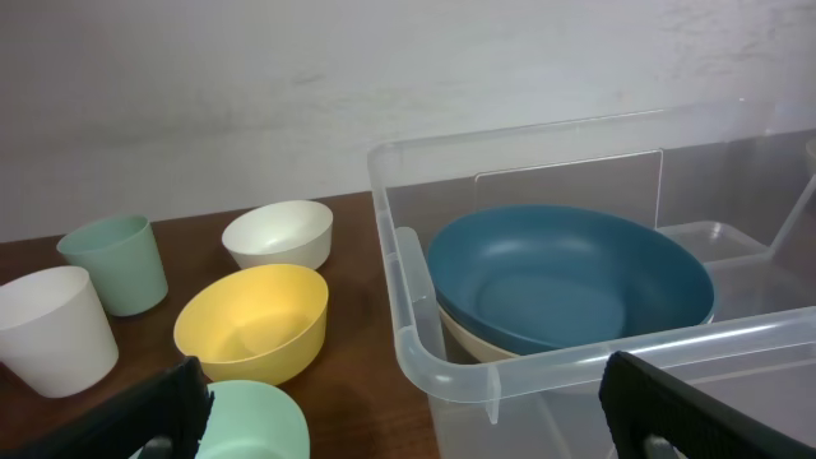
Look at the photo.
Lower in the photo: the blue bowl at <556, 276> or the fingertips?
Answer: the fingertips
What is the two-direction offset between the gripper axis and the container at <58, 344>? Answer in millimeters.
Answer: 261 left / 138 down
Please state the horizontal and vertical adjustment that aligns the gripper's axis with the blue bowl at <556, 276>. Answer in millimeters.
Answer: 129 right / 124 down
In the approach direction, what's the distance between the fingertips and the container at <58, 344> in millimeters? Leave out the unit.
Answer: 164
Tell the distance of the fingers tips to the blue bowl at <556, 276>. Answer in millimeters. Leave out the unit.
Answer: 300
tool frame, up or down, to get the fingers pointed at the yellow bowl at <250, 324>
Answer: down
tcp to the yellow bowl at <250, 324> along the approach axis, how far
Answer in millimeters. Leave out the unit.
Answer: 226
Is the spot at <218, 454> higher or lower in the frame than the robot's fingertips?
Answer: lower
